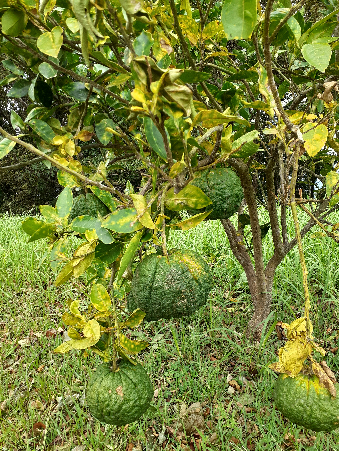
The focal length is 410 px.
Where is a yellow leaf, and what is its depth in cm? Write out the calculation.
Pixel: (294, 356)
Opposite edges: (289, 375), (300, 338)
Size in the image = √((300 - 289)² + (375 - 338)²) = 39 px
Physical size ≈ 5.4 cm
Depth = focal length · physical size / size in the image = 410 · 5.4 / 39 = 56.8 cm
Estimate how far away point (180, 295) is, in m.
0.689
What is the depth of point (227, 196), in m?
0.757
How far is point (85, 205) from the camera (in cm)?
76.1
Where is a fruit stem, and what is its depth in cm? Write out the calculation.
Pixel: (299, 239)
Opposite edges: (295, 145), (309, 339)
Size in the image = √((309 - 295)² + (339 - 145)²) = 195 px
Physical size ≈ 26.8 cm
Depth = focal length · physical size / size in the image = 410 · 26.8 / 195 = 56.3 cm
